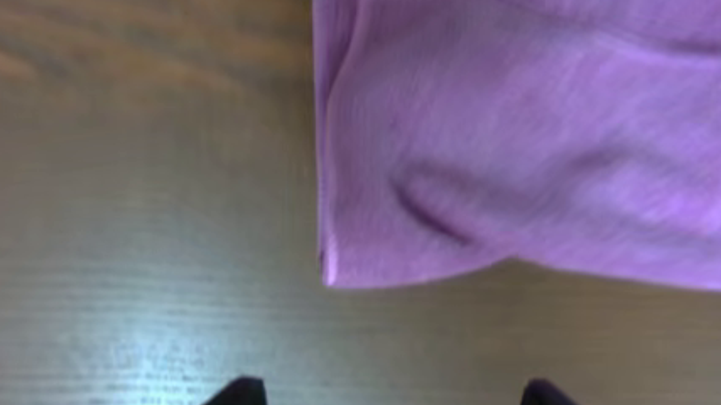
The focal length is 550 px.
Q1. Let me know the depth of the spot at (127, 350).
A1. I'd estimate 218mm.

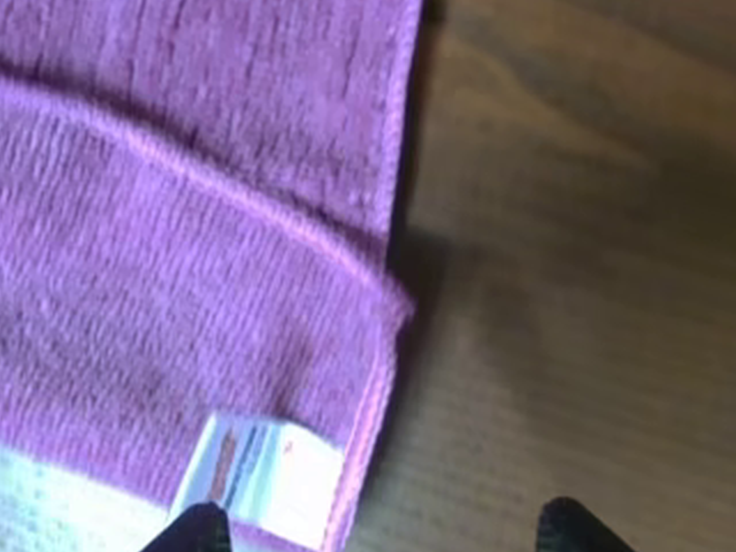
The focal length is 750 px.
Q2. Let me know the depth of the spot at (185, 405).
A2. I'd estimate 156mm.

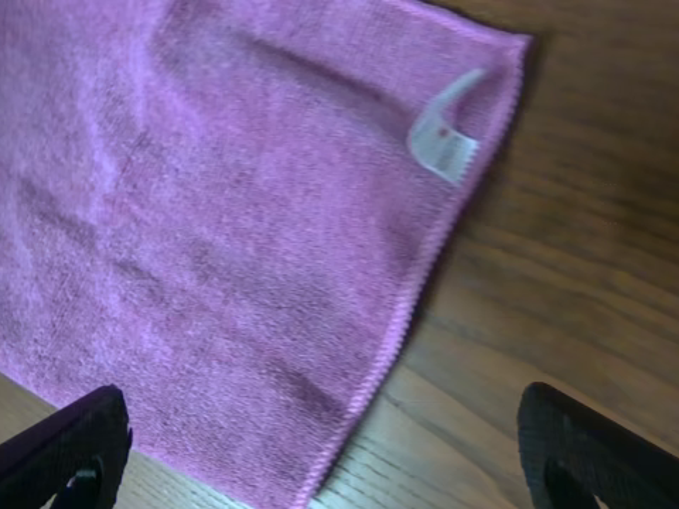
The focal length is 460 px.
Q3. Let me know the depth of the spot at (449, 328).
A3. I'd estimate 159mm.

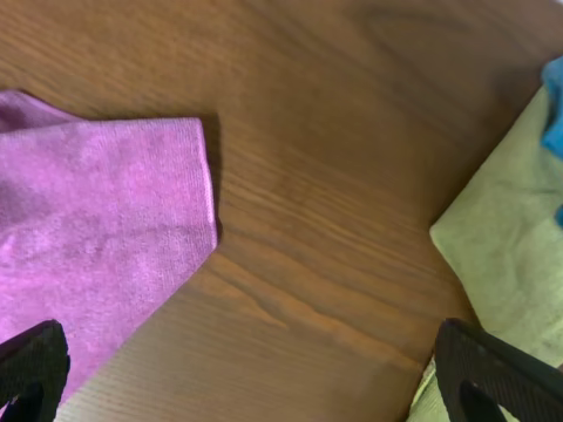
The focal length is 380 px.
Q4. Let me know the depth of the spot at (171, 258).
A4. I'd estimate 258mm.

